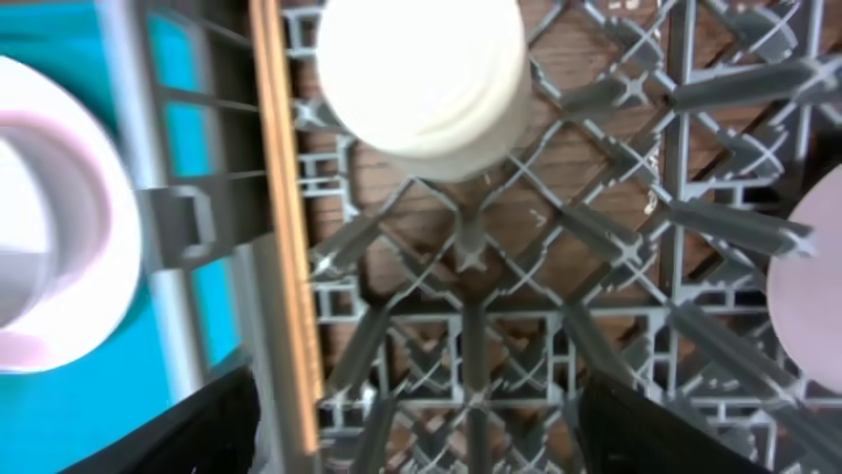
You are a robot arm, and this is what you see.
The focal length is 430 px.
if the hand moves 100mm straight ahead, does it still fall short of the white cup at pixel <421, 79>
no
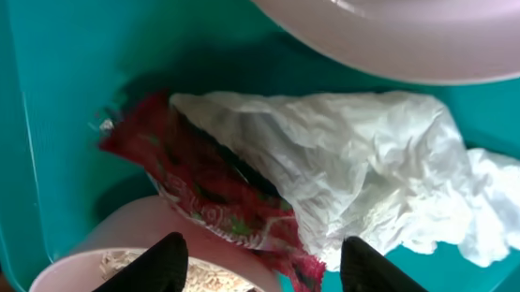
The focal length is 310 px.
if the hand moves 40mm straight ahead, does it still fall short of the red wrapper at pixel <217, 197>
no
